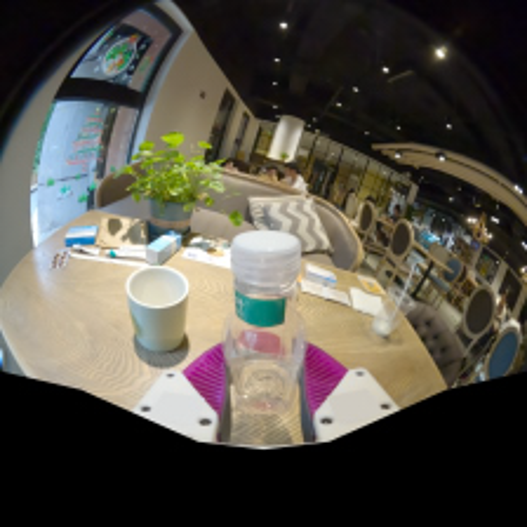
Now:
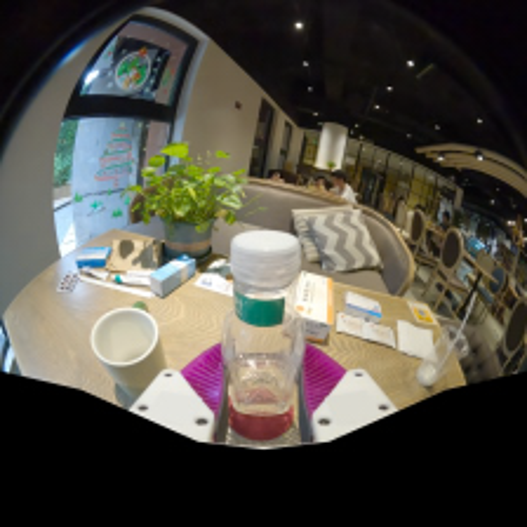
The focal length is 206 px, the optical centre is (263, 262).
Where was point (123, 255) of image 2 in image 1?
[112, 232]
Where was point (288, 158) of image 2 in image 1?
[241, 148]
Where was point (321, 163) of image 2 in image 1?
[274, 154]
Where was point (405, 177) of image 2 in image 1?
[358, 171]
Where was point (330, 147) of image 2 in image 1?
[285, 138]
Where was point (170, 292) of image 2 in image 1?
[163, 263]
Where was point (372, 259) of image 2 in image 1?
[323, 244]
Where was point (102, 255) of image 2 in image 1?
[91, 233]
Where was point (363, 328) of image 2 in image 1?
[323, 290]
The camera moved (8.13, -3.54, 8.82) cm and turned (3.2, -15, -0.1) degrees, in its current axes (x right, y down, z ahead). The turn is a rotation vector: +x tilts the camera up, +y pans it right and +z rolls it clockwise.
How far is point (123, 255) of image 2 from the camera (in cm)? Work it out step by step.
Match in image 1: (112, 232)
Lens distortion: too large to triangulate
Depth by eye ≈ 43.2 cm
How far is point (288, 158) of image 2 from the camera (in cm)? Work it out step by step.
Match in image 1: (241, 148)
Lens distortion: too large to triangulate
Depth by eye ≈ 546.7 cm
